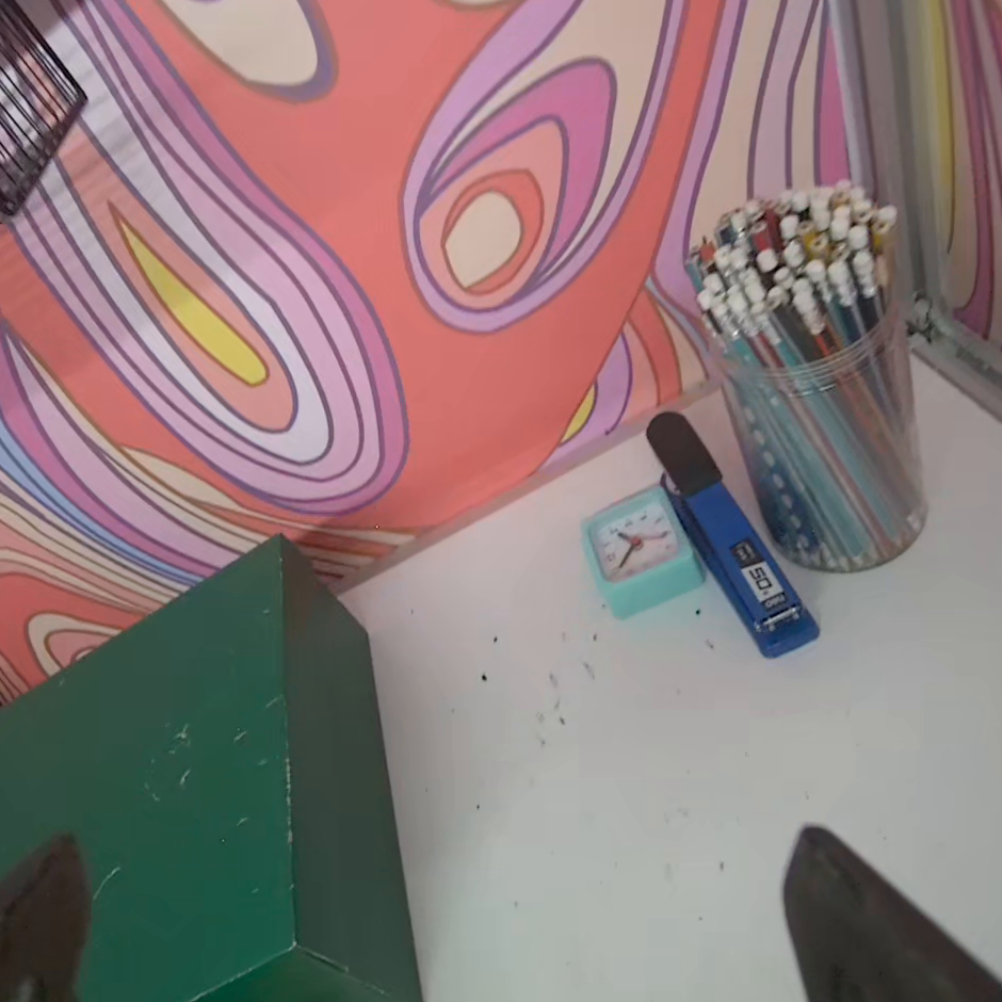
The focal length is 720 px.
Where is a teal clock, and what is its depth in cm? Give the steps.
Position in the image: (636, 545)
Edges: (614, 503), (662, 601)
Apparent size = sqrt((662 - 614)^2 + (601 - 503)^2) = 109 px
Real size: about 6.8 cm
Depth = focal length * real size / apparent size = 720 * 6.8 / 109 = 44.9 cm
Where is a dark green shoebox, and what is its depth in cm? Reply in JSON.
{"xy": [195, 748], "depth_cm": 40.2}
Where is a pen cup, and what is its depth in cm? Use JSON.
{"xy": [821, 416], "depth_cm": 34.4}
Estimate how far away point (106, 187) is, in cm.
45.3
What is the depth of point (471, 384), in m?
0.560
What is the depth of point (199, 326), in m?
0.510
